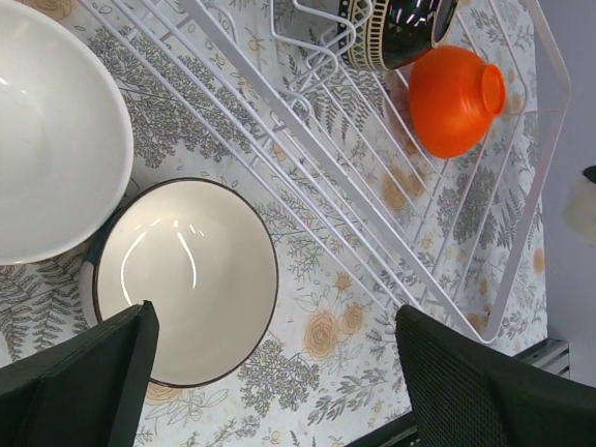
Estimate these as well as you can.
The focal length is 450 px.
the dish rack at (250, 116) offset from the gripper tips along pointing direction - 0.219 m
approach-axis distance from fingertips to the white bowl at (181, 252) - 0.110 m
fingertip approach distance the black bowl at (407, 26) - 0.240 m
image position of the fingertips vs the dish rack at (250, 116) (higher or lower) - lower
